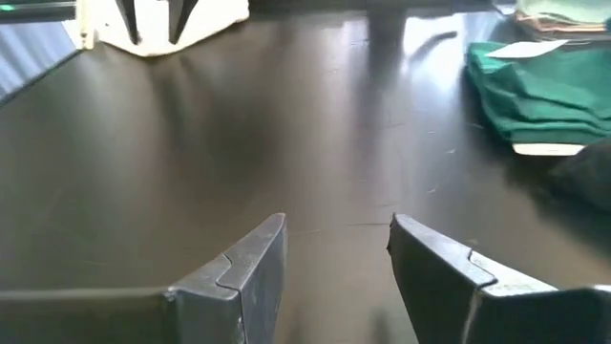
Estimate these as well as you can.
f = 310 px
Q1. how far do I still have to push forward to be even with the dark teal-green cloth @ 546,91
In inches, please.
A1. 4.2 inches.

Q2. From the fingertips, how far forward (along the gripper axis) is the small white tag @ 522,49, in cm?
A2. 15.6 centimetres.

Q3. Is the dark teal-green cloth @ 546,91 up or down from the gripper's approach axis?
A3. Up.

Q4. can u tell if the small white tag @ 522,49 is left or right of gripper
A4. Right.

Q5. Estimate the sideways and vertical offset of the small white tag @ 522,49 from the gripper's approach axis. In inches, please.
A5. 5.8 inches right / 2.5 inches up.

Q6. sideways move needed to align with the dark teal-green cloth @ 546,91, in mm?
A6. 137 millimetres right.

